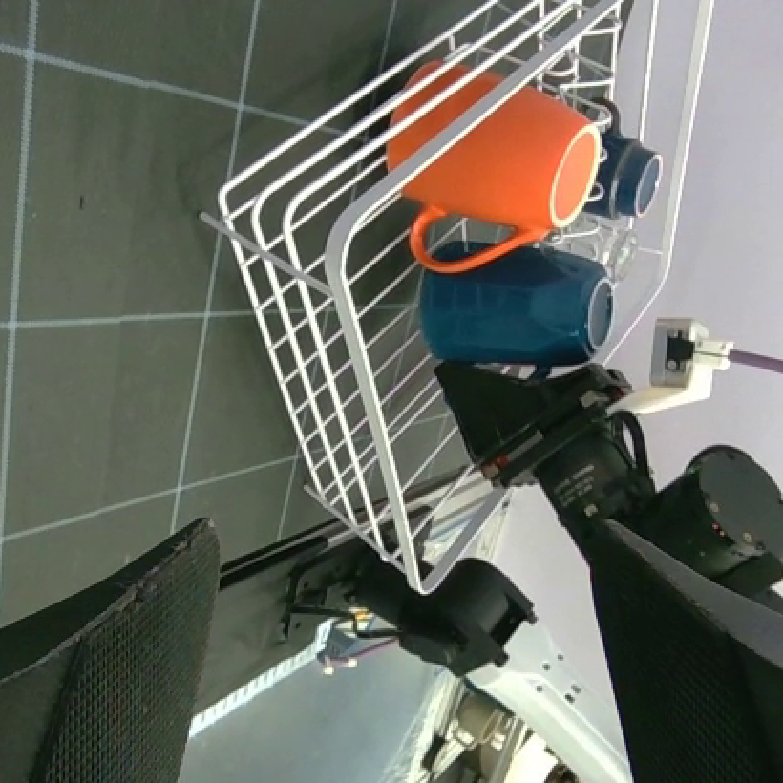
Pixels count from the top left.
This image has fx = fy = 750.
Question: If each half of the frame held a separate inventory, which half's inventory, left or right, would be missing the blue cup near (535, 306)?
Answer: left

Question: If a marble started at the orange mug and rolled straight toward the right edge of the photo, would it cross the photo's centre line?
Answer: no

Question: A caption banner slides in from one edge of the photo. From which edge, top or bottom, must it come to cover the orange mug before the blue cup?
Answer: top

